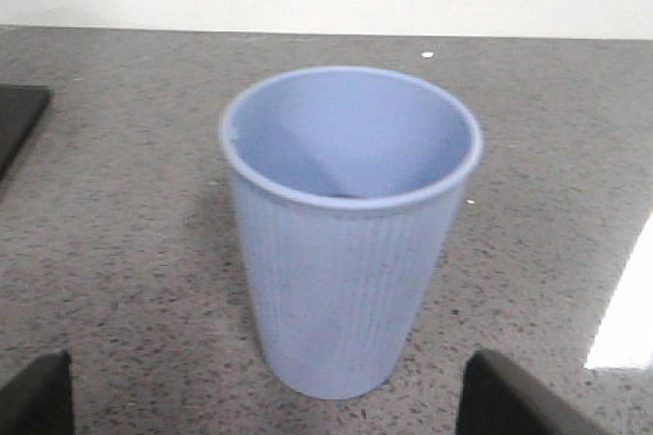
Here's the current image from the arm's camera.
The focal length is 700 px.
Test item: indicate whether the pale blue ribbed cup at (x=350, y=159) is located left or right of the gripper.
right
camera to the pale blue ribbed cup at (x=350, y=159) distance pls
267 mm
